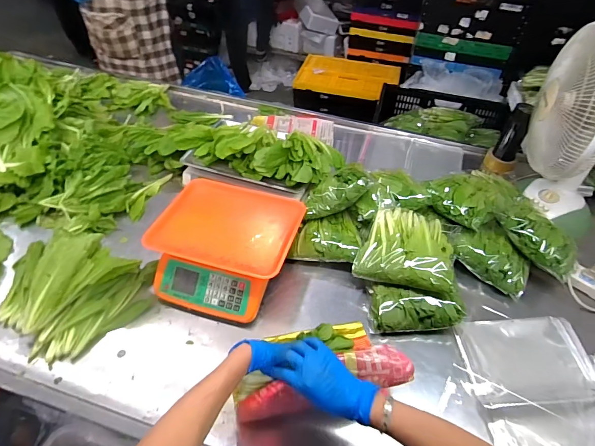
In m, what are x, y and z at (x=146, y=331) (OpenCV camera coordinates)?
(-0.303, 0.219, 0.746)

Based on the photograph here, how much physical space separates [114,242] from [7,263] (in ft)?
0.694

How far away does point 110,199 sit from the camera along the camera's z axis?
925 mm

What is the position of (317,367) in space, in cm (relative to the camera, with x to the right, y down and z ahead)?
(3.0, 20.4, 50.3)

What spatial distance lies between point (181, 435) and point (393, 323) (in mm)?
426

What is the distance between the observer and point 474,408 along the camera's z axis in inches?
24.04

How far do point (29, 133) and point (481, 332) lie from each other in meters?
1.183

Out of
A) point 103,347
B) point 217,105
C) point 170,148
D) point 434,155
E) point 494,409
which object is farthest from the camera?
point 217,105

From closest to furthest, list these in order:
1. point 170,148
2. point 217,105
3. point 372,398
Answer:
point 372,398
point 170,148
point 217,105

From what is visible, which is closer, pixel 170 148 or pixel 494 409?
pixel 494 409

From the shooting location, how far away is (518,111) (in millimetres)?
937

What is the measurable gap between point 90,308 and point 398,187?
0.706 m

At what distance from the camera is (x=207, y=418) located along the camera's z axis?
18.19 inches

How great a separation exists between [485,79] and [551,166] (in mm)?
789

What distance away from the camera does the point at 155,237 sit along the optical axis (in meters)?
0.740

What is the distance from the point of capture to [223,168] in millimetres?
929

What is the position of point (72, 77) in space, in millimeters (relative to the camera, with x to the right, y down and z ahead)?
(-839, -547, 1363)

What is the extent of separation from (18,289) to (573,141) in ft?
3.885

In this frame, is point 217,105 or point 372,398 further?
point 217,105

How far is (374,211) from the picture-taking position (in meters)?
0.811

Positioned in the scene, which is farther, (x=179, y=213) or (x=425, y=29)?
(x=425, y=29)

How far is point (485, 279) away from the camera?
0.772 metres

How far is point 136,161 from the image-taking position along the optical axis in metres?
1.072
